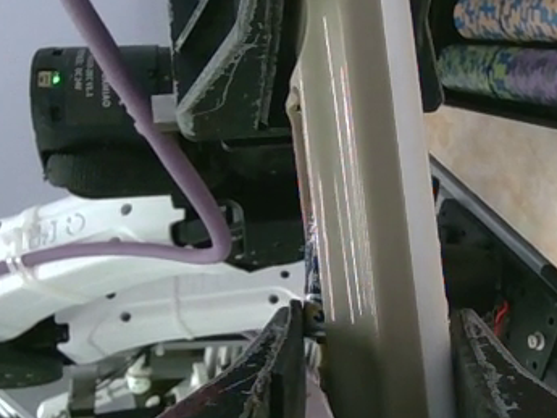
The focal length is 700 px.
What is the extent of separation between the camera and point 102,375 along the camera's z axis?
2.908 feet

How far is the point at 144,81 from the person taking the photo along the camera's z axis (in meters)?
0.280

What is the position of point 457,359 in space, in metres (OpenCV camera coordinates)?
(0.032, 0.027, 0.120)

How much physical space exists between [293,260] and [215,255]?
47mm

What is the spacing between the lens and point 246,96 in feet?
0.575

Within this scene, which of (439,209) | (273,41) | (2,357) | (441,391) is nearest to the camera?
(441,391)

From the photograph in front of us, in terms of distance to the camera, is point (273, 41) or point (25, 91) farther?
point (25, 91)

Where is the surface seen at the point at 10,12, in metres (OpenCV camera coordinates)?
(-0.234, -0.176, 0.678)

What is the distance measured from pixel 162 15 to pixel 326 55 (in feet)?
1.982

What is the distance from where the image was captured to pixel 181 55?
0.196 meters

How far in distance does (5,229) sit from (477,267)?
0.335 metres

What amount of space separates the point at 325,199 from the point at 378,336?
3.0 cm

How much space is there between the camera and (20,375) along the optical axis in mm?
491

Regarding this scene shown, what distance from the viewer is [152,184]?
1.047 feet

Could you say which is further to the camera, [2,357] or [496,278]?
[496,278]

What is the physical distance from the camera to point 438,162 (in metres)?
0.675

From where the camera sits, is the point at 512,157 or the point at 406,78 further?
the point at 512,157

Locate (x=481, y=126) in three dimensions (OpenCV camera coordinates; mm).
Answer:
(181, -73, 602)

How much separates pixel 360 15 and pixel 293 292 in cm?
38.4

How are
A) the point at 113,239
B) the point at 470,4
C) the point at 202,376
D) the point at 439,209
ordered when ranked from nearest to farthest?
1. the point at 113,239
2. the point at 470,4
3. the point at 439,209
4. the point at 202,376

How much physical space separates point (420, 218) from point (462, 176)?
1.752 ft

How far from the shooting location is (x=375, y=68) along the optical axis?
12.3cm

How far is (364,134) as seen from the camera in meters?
0.123
